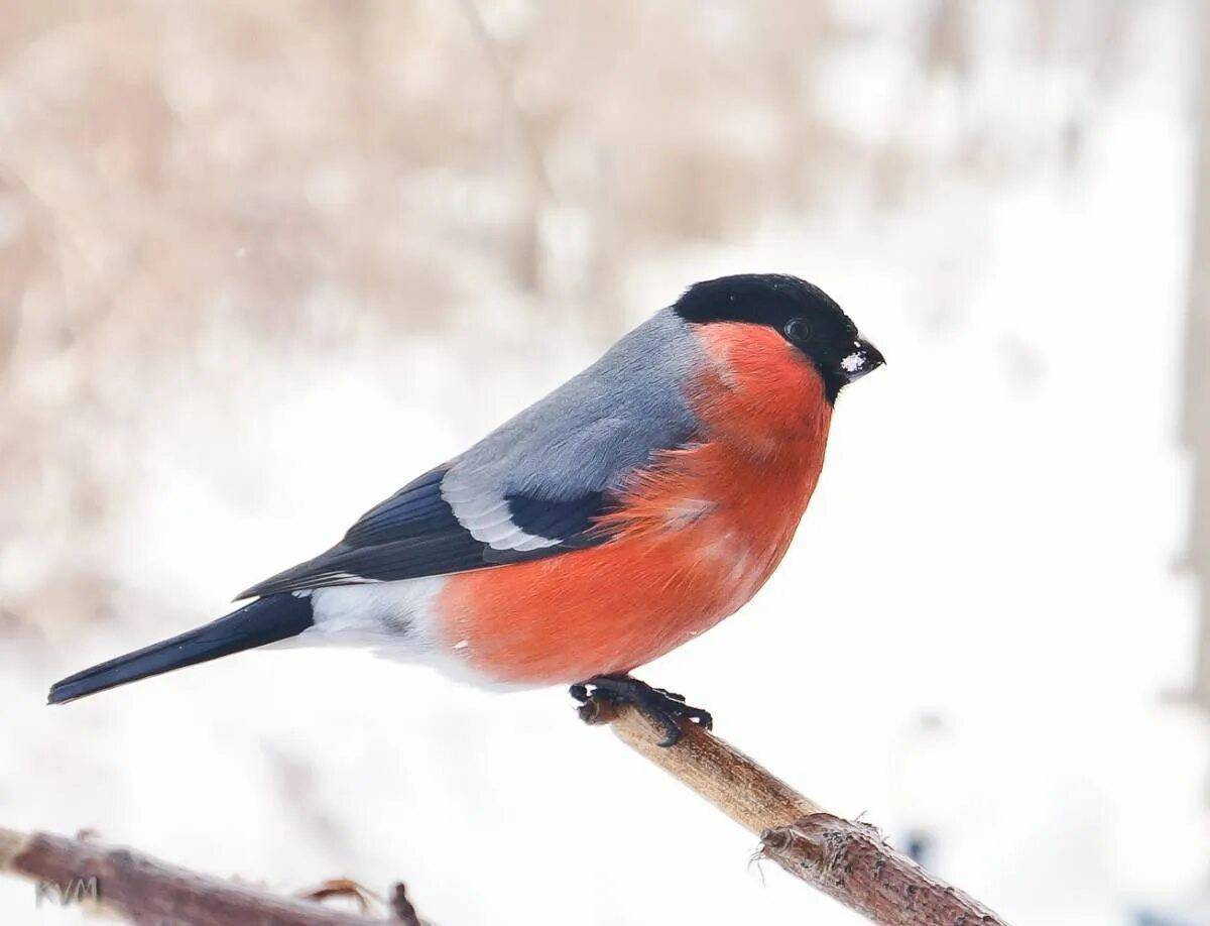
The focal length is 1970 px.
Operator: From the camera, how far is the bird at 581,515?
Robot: Approximately 33.5 cm
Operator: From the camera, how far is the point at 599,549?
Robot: Approximately 33.2 cm
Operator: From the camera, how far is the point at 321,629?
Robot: Approximately 33.5 cm
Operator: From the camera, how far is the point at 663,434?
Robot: Approximately 33.8 cm
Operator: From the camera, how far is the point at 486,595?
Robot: Approximately 33.6 cm
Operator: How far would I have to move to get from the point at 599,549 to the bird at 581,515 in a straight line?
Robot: Approximately 0.7 cm
